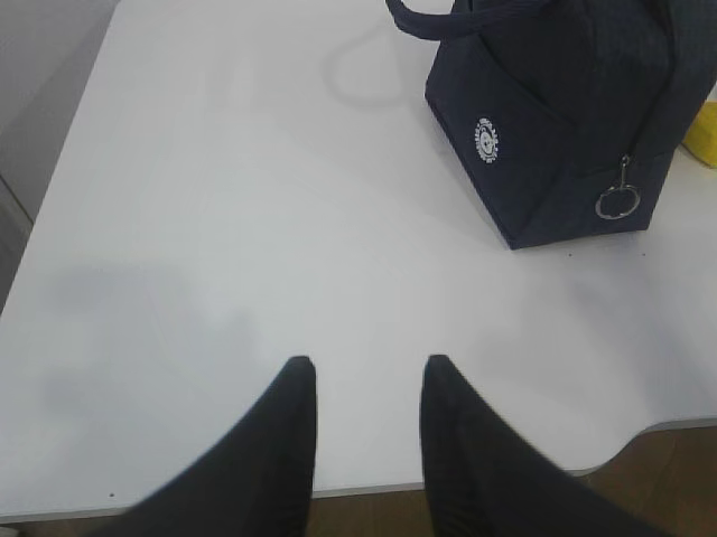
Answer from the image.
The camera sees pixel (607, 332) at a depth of 0.309m.
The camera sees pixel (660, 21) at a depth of 0.251m.
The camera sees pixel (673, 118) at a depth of 0.270m.
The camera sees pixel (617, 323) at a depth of 0.313m.
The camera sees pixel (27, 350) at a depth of 0.297m.
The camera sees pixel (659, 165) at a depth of 0.296m.
